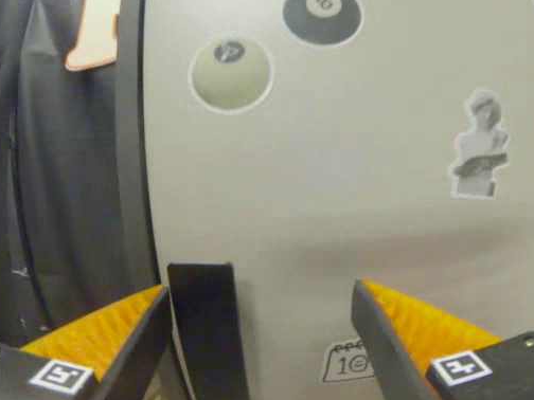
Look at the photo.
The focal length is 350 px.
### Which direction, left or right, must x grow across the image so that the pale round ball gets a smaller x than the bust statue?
Right

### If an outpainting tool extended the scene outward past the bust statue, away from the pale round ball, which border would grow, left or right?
Right

